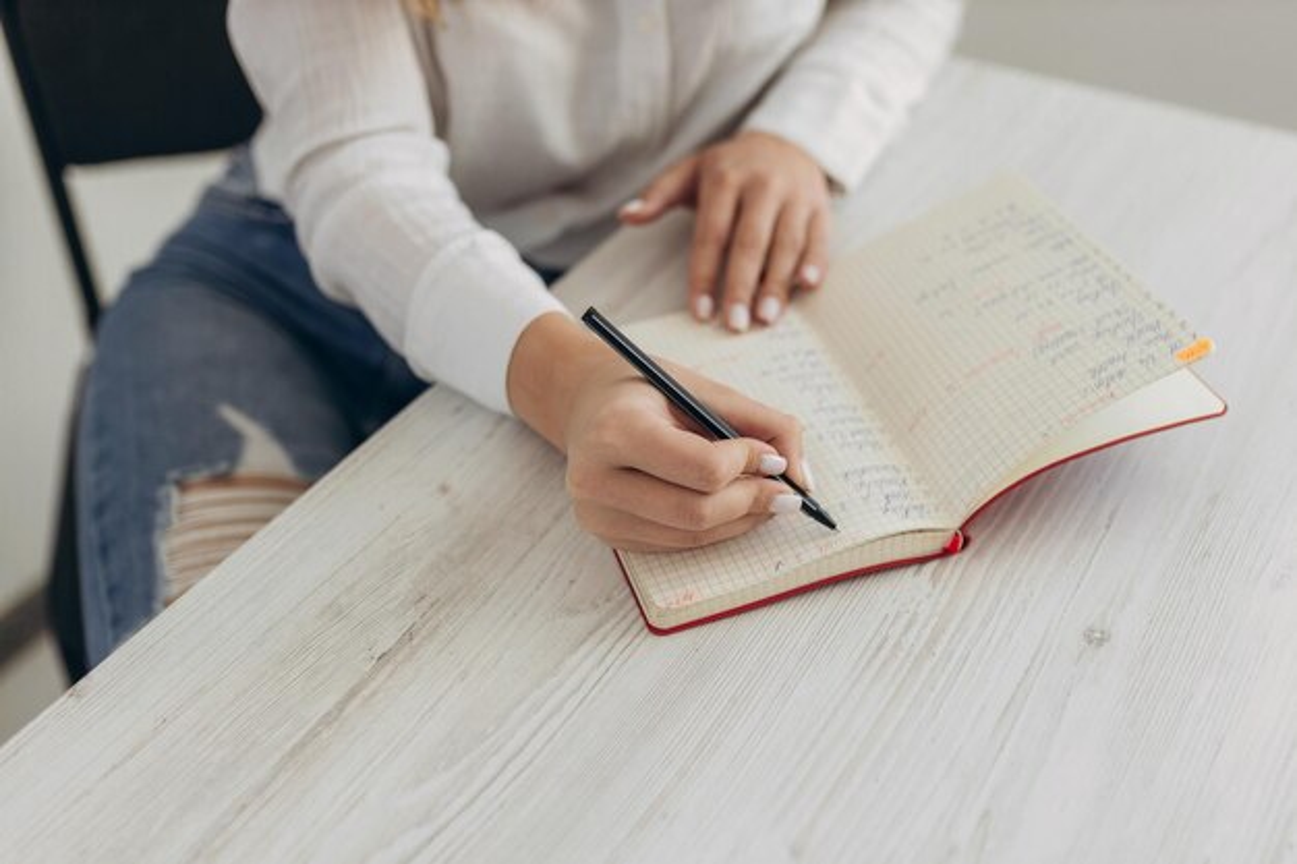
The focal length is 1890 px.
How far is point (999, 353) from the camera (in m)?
0.826
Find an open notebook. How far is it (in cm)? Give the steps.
Location: (929, 394)
Edges: (622, 564), (1132, 278)
Size in the image = sqrt((1132 - 622)^2 + (564 - 278)^2) = 585 px
Physical size ≈ 25.4 cm
Depth = focal length * physical size / size in the image = 1890 * 25.4 / 585 = 82.1 cm
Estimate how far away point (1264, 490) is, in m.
0.799
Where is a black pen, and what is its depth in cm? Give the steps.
Location: (688, 402)
Edges: (585, 313), (836, 527)
Size in the image = sqrt((836 - 585)^2 + (527 - 313)^2) = 330 px
Physical size ≈ 13.8 cm
Depth = focal length * physical size / size in the image = 1890 * 13.8 / 330 = 79.0 cm
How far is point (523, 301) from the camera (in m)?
0.867
